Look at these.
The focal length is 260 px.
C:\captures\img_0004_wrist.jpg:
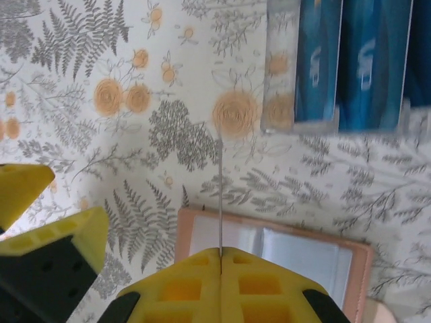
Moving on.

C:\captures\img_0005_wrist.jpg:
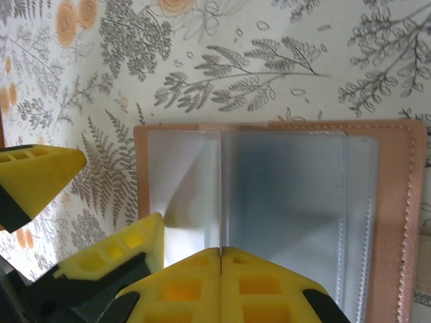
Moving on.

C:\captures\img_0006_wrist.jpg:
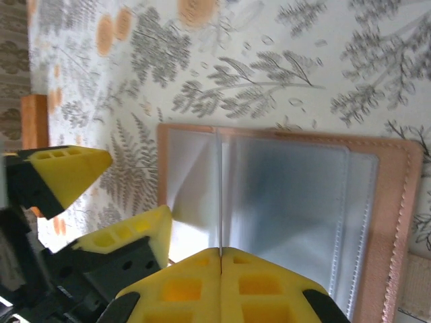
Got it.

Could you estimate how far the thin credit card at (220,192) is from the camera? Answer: Approx. 16.4 centimetres.
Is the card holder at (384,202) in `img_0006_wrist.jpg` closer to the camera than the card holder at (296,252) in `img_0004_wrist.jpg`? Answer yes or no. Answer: Yes.
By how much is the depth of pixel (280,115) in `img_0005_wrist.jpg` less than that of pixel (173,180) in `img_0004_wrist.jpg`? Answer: 13.5 centimetres.
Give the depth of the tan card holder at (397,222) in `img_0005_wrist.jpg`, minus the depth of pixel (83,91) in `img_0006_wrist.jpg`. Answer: -22.0 centimetres.
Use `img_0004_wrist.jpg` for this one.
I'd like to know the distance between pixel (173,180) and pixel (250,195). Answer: Approx. 7.9 centimetres.
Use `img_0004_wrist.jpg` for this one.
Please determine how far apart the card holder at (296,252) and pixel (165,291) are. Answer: Approx. 17.1 centimetres.
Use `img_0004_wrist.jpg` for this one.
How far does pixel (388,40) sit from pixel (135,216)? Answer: Approx. 25.8 centimetres.
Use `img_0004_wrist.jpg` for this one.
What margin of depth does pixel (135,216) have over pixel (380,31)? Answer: Approx. 16.5 centimetres.
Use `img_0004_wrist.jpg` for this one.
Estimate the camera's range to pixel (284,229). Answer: Approx. 21.9 centimetres.
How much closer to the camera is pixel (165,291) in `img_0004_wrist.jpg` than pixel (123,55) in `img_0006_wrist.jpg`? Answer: 17.5 centimetres.
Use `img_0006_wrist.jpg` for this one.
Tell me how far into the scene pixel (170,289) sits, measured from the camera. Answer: Approx. 7.1 centimetres.
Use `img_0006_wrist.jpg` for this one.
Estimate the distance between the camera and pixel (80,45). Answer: Approx. 32.1 centimetres.
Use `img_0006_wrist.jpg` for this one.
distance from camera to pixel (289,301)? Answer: Approx. 5.9 centimetres.
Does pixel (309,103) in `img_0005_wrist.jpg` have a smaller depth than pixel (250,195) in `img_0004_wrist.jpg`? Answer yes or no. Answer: Yes.
